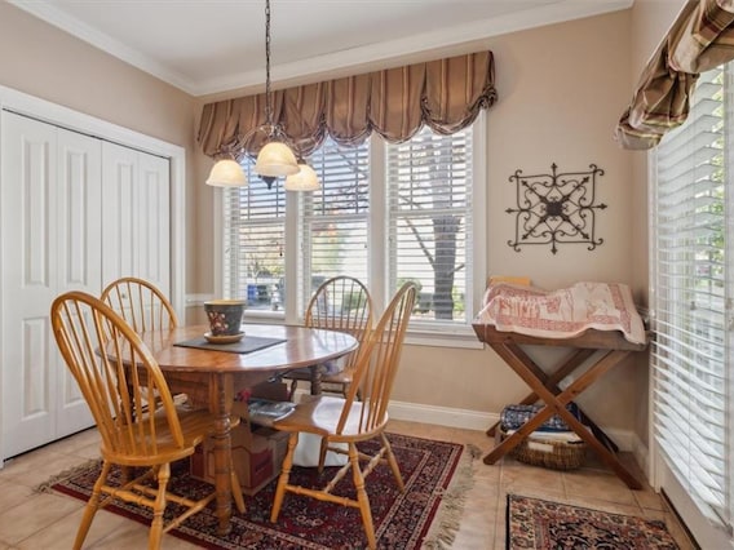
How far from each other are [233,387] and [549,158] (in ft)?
7.55

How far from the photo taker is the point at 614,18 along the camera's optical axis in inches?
98.9

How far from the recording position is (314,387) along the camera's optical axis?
2411mm

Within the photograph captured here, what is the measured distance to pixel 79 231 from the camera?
108 inches

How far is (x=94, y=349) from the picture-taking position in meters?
2.56

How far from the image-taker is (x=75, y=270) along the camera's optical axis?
2.73m

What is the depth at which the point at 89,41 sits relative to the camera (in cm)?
281

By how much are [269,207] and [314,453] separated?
2.07 m

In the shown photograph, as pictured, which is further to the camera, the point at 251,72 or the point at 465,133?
the point at 251,72

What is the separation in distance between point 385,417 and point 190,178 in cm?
292

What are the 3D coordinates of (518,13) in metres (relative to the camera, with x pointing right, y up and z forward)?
(0.96, 1.65, 2.65)

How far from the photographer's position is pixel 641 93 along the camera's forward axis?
60.7 inches

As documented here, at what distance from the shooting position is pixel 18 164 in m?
2.40

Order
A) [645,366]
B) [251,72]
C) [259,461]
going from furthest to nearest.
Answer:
[251,72] > [645,366] > [259,461]

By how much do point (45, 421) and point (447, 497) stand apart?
246 cm

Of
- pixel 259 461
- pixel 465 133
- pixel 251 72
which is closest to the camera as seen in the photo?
pixel 259 461

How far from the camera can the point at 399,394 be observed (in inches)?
120

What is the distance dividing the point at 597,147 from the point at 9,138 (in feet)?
11.4

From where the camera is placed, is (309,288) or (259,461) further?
(309,288)

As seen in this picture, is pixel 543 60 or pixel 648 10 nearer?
pixel 648 10

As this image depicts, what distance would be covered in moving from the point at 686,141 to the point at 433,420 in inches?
84.5

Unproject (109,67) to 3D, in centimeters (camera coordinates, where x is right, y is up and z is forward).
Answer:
(-186, 149, 296)

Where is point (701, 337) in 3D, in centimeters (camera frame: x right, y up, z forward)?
(123, -23, 156)
